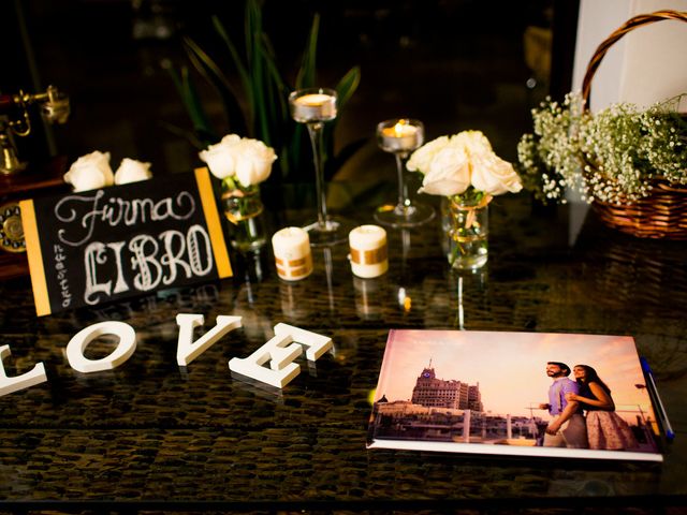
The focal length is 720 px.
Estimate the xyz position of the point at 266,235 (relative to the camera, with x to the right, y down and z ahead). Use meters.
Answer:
(-0.15, -0.04, 1.36)

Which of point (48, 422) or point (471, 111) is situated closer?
point (48, 422)

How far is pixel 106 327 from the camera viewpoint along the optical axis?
3.68 ft

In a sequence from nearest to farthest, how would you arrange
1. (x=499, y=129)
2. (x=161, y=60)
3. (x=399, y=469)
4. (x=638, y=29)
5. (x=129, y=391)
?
(x=399, y=469) → (x=129, y=391) → (x=638, y=29) → (x=499, y=129) → (x=161, y=60)

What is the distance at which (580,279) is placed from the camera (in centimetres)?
116

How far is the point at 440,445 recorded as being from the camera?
2.72 ft

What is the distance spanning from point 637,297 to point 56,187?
0.99 metres

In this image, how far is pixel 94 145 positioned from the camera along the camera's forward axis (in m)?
3.52

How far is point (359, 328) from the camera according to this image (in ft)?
3.54

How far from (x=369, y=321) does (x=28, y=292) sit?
620 millimetres

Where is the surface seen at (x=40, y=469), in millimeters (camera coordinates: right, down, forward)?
(-368, 258, 870)

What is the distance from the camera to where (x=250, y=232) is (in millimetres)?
1312

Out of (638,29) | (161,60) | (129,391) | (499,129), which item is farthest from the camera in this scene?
(161,60)

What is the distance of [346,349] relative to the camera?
1034 millimetres

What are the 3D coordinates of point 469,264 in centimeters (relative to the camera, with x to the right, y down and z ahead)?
(21, 1, 121)

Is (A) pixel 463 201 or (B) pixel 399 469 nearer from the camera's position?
(B) pixel 399 469

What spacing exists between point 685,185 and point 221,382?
0.77 metres

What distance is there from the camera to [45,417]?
958 millimetres

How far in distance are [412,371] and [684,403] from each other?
1.09 ft

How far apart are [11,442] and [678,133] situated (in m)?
1.06

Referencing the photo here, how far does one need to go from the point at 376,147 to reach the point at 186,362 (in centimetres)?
236

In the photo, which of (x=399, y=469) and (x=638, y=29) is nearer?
(x=399, y=469)

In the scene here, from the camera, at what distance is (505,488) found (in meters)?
0.78
